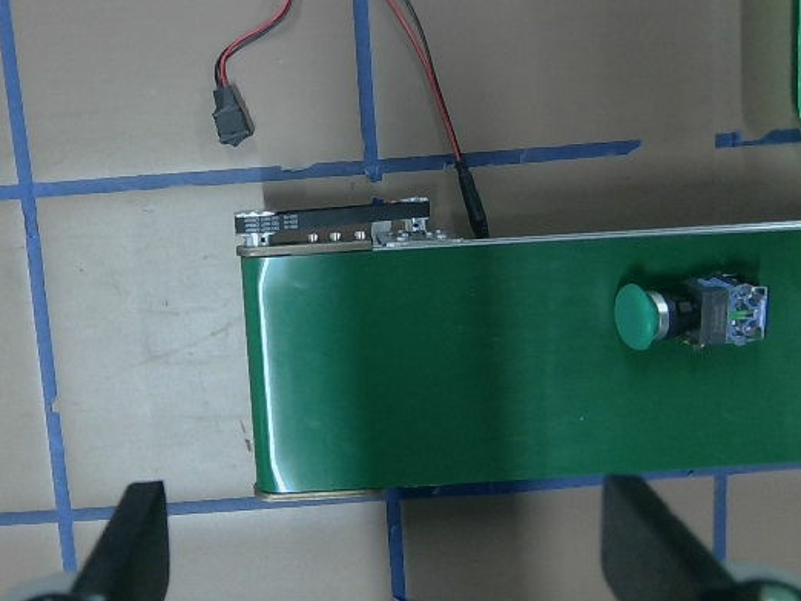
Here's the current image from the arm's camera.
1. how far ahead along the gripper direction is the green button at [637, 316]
The green button at [637, 316] is 25.6 cm ahead.
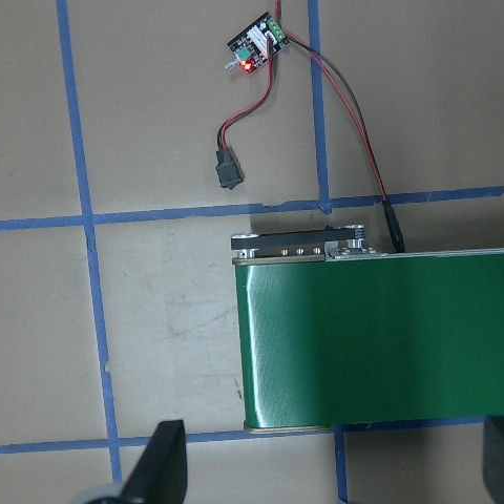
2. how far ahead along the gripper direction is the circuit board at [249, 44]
The circuit board at [249, 44] is 33.2 cm ahead.
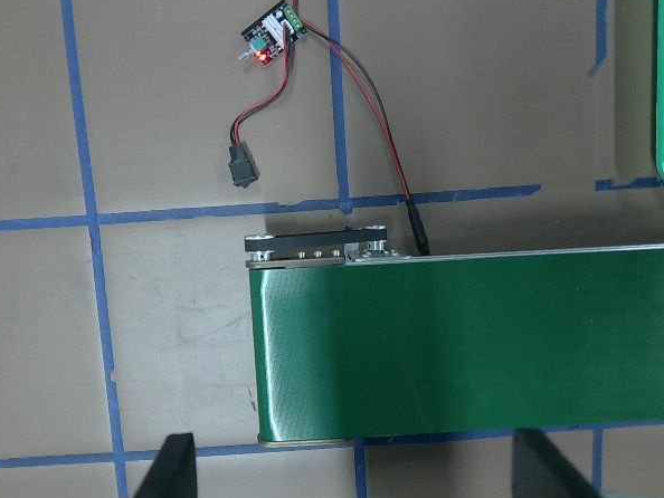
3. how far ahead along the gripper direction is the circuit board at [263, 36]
The circuit board at [263, 36] is 33.3 cm ahead.
